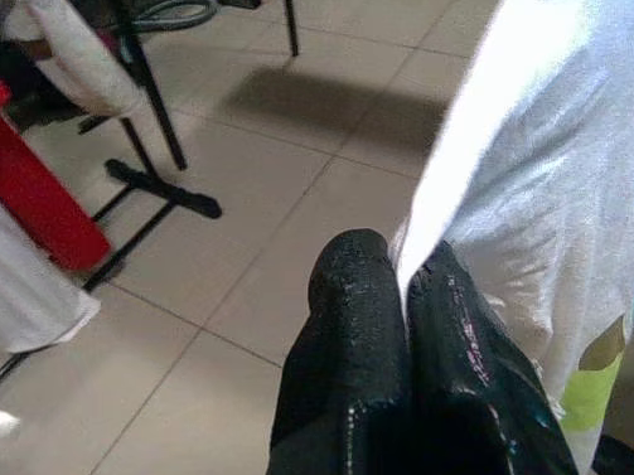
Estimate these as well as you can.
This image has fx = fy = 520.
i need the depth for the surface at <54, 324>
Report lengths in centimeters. about 100 cm
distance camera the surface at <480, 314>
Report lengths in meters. about 0.07 m
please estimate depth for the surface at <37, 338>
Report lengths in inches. about 39 in
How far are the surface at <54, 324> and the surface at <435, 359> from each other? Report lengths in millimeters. about 1077 mm
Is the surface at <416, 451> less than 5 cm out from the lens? no
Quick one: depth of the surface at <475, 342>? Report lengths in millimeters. about 63 mm
